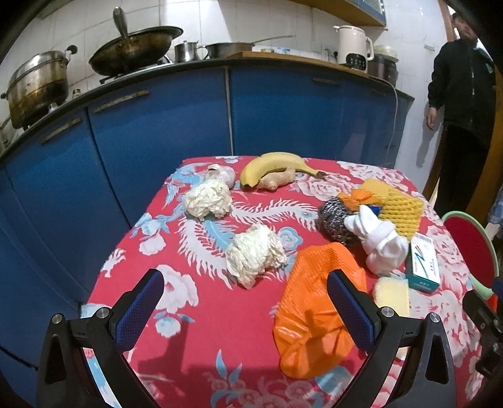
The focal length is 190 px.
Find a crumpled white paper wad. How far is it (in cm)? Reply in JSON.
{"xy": [253, 254], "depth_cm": 17.4}
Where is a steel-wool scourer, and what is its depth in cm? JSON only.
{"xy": [335, 224], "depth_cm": 21.3}
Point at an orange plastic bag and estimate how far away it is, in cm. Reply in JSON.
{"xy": [314, 314], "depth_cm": 14.6}
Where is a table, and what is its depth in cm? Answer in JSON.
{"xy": [220, 339], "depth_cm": 14.6}
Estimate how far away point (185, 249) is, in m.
0.231
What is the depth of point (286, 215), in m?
0.273
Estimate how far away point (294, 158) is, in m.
0.357
